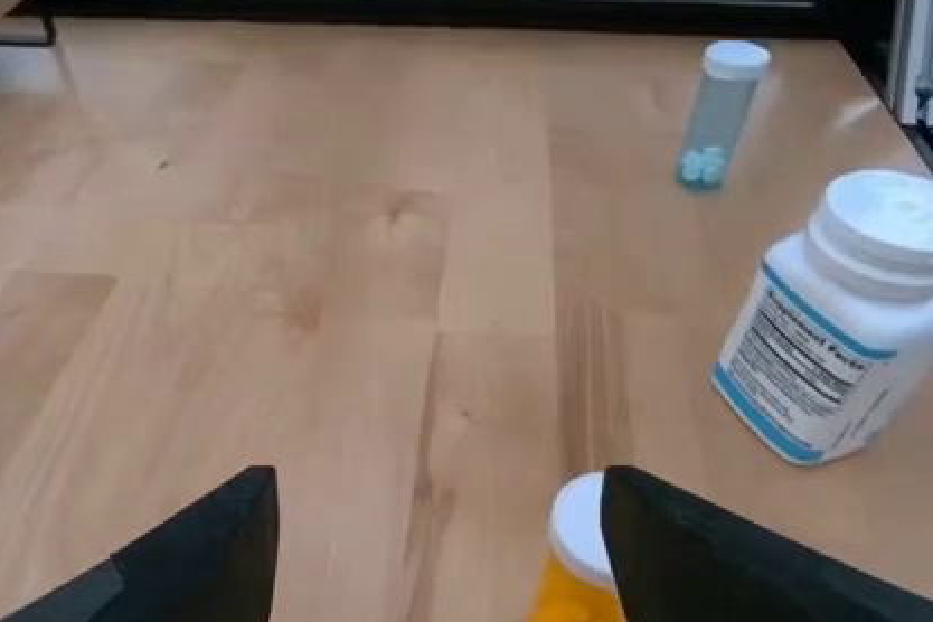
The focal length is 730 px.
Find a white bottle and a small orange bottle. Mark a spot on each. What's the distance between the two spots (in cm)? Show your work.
White bottle: at (844, 316), depth ≈ 20.0 cm
Small orange bottle: at (571, 591), depth ≈ 16.3 cm
Difference across the image ≈ 10.8 cm
Depth difference = 20.0 − 16.3 = 3.7 cm
Total distance = √(difference across the image² + depth difference²) = √(10.8² + 3.7²) = 11.4 cm
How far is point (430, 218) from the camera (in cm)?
33.9
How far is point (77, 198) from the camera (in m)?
0.360
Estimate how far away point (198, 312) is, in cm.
29.8
